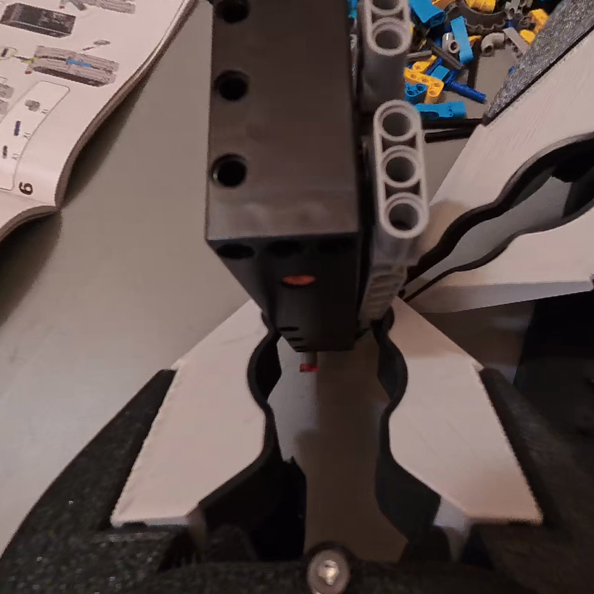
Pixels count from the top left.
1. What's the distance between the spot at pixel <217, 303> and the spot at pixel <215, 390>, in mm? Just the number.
107
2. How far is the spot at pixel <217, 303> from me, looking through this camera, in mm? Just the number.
191
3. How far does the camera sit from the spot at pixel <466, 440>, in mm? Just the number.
70
